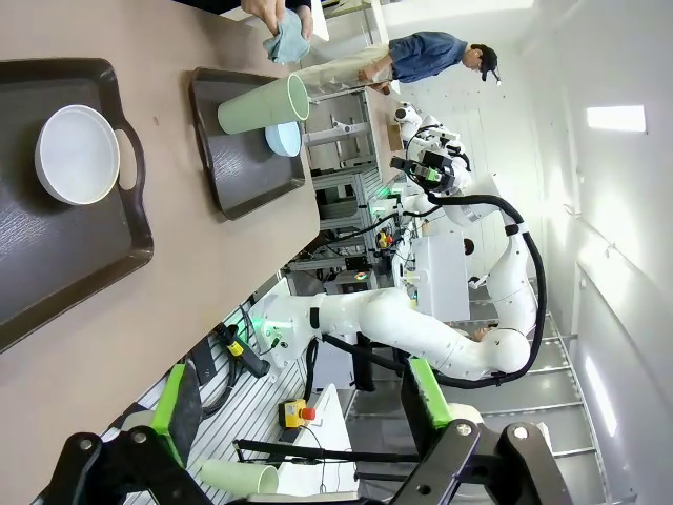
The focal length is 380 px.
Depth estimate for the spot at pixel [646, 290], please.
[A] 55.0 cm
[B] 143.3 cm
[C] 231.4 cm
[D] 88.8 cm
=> [C]
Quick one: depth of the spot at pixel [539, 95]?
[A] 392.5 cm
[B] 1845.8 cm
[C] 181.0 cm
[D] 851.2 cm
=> [A]
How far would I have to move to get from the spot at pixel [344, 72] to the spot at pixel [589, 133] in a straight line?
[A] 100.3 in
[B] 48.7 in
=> [A]
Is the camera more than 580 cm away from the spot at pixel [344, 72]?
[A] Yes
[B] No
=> [B]
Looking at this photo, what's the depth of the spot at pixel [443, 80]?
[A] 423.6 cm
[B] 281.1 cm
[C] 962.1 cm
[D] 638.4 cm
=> [A]
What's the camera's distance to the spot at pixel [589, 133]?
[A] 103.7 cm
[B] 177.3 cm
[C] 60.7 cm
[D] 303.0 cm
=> [D]
